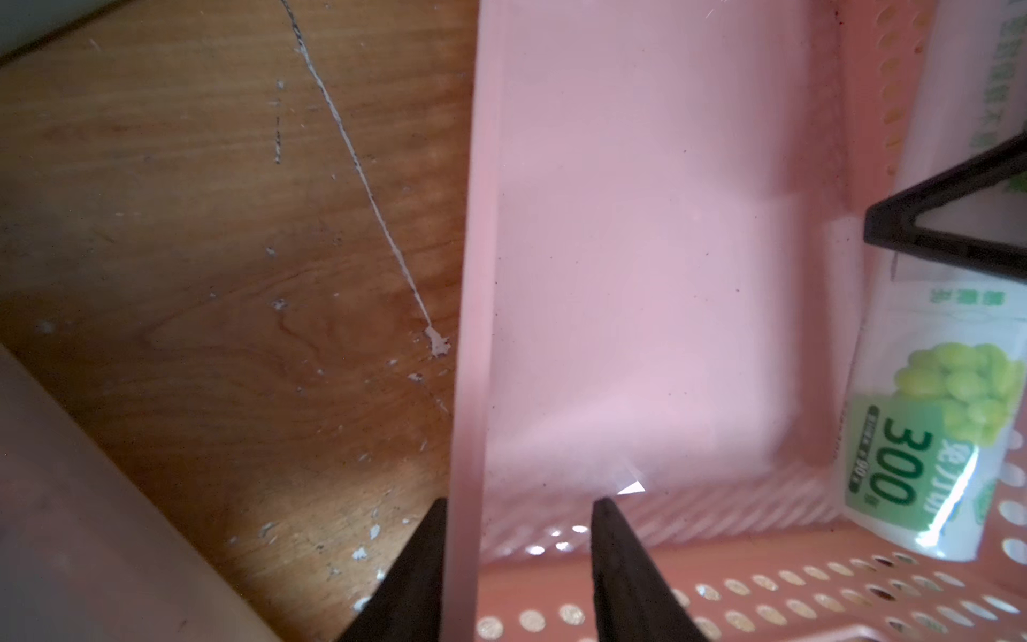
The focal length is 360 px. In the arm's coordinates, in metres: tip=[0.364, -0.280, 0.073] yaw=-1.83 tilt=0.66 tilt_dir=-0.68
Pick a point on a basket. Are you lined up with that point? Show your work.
Basket: at (686, 141)
Spot straight below the gripper: (479, 462)
Gap right in the image ≈ 0.097 m
Gap up in the image ≈ 0.136 m
Image right, in the arm's axes = (cos(yaw), sin(yaw)) = (cos(-1.83), sin(-1.83)) = (-0.256, -0.967)
Image up, in the arm's axes = (-sin(yaw), cos(yaw)) = (0.967, -0.256)
Move = gap right * image right + gap up * image up = 0.097 * (-0.256, -0.967) + 0.136 * (0.967, -0.256) = (0.107, -0.129) m
Goal = tip + move = (0.364, -0.280) + (0.107, -0.129) = (0.471, -0.409) m
Length of the move = sqrt(0.107^2 + (-0.129)^2) = 0.168 m
Lined up (within 0.02 m)? 0.168 >= 0.02, so no
